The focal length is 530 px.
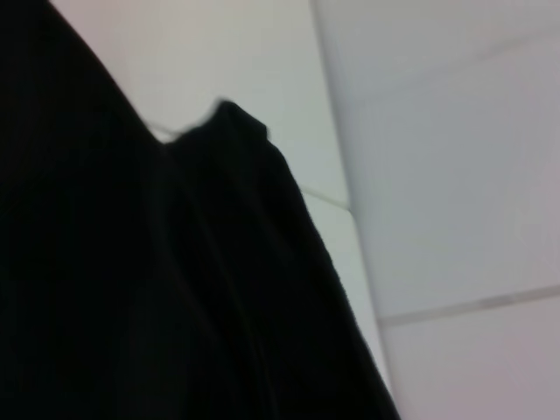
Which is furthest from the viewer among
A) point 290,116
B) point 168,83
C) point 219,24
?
point 290,116

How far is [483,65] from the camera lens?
29.34 inches

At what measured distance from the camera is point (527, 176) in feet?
2.312

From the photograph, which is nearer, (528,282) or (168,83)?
(168,83)

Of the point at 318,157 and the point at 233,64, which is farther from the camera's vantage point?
the point at 318,157

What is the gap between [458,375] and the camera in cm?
72.0

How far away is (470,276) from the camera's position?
726mm

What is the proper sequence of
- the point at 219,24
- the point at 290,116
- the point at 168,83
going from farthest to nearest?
1. the point at 290,116
2. the point at 219,24
3. the point at 168,83

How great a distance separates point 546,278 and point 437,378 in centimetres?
19.5

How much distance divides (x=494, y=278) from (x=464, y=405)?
0.569 feet

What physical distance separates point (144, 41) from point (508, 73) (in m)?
0.501

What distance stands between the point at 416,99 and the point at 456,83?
2.26 inches

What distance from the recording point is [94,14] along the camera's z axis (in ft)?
1.392

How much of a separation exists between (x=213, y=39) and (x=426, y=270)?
0.425m

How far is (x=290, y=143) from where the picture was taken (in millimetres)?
708

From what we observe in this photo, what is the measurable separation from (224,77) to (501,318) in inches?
18.41

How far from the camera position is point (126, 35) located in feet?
1.489

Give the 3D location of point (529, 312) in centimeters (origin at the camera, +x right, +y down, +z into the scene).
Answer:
(32.6, 12.8, 68.7)

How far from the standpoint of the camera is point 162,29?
50.7 cm

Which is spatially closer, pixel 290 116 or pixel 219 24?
pixel 219 24

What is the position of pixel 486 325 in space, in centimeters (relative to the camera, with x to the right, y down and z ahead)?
(28.1, 14.9, 70.9)

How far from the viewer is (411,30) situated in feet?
2.623

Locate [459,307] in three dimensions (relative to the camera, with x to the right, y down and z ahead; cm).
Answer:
(25.2, 12.8, 72.8)
